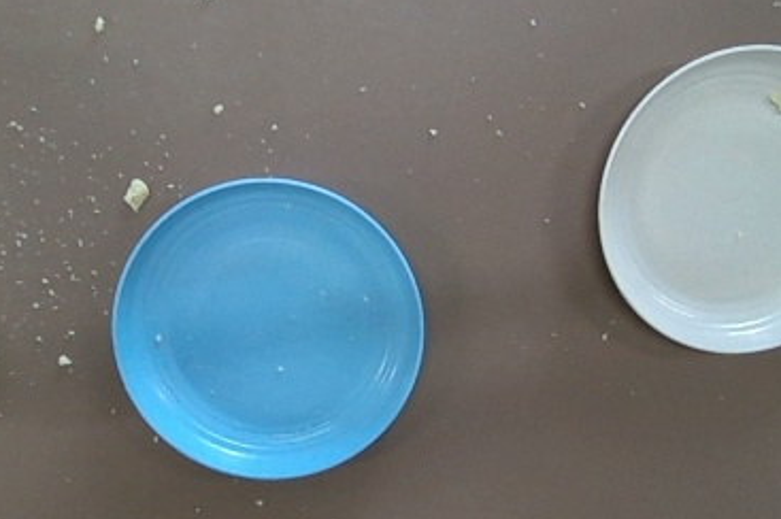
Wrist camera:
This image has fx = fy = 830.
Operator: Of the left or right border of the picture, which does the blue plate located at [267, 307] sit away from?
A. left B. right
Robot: B.
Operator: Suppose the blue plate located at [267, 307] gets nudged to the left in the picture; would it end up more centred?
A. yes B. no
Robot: B.
